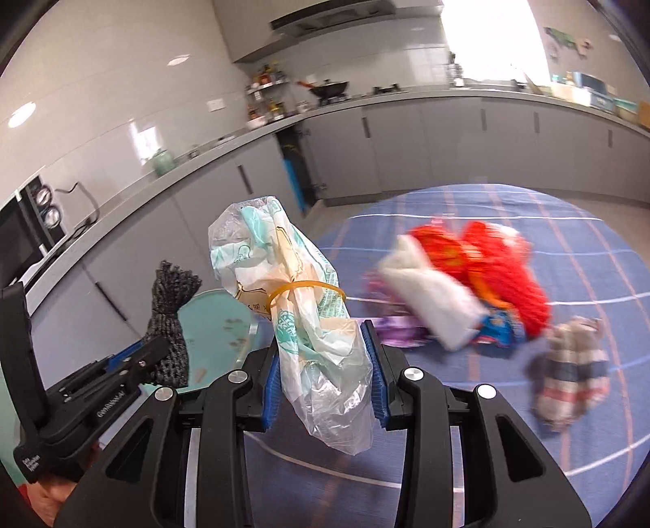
How far away does the spot at (223,76) sit from the point where this was shot? Give it in inches. A rough figure will do. Number only.
59
what is distance of the plastic bag at (301,293) to the camera
Give it in inches. A rough figure will do. Number only. If it isn't there, say "NOT_FOUND".
4
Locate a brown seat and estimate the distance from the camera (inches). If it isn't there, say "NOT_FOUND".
NOT_FOUND
closer one? the spot at (387,205) / the white wad at (435,301)
If it isn't there, say "NOT_FOUND".
white wad at (435,301)
